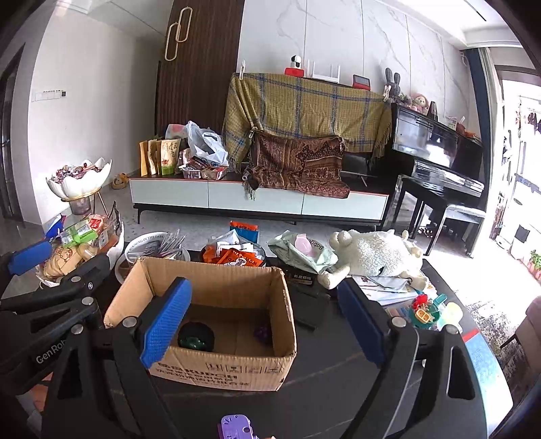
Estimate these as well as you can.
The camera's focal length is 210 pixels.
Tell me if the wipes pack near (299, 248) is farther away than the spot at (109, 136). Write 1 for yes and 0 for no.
0

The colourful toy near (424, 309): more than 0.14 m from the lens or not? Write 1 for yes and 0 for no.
1

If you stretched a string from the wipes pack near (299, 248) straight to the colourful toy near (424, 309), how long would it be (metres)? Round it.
0.3 m

